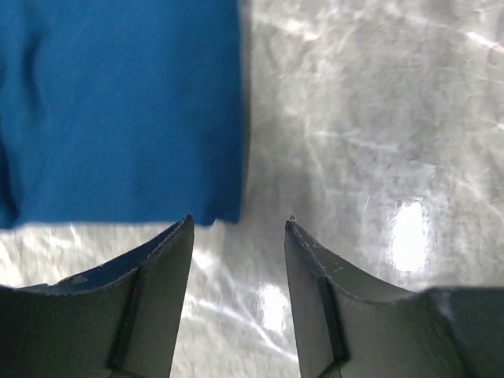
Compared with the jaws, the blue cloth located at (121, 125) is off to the left.
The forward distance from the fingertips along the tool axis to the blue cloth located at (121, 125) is 0.076 m.
